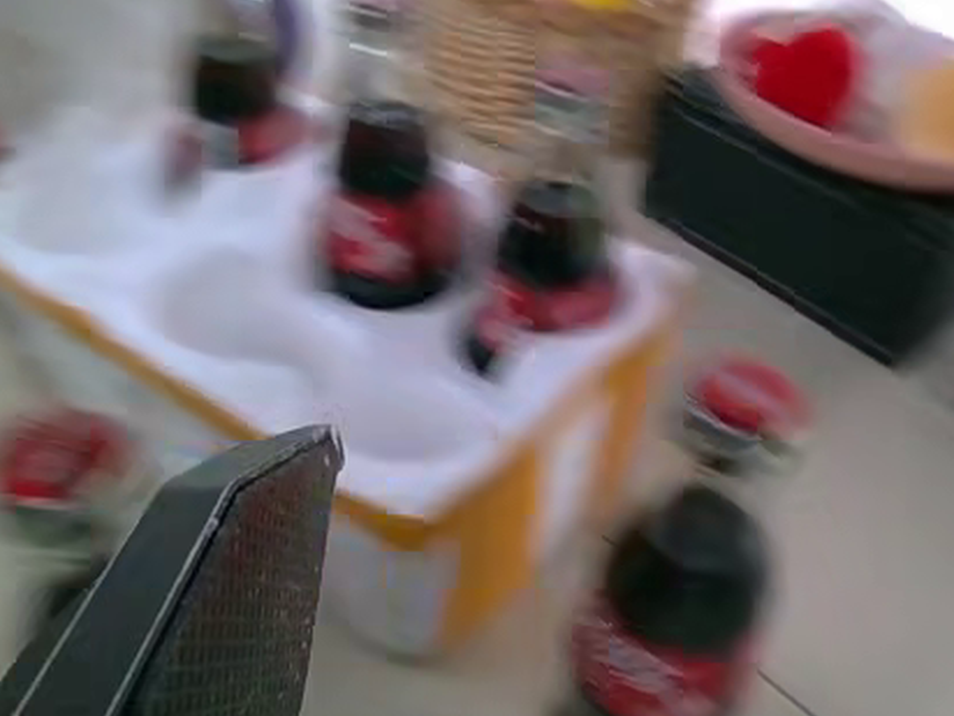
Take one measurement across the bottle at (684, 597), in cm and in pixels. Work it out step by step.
Actual span ≈ 4.4 cm
Opposite edges: (610, 561), (758, 633)
Span in the image = √((758 − 610)² + (633 − 561)²) = 165 px
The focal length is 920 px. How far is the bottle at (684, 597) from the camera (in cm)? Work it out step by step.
Distance from the camera = focal length × actual span ÷ span in the image = 920 × 4.4 ÷ 165 = 24.5 cm
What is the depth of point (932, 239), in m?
0.45
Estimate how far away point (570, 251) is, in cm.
30.4
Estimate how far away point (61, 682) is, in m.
0.06
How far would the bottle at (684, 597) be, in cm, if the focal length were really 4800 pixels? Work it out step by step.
Distance from the camera = focal length × actual span ÷ span in the image = 4800 × 4.4 ÷ 165 = 128.0 cm
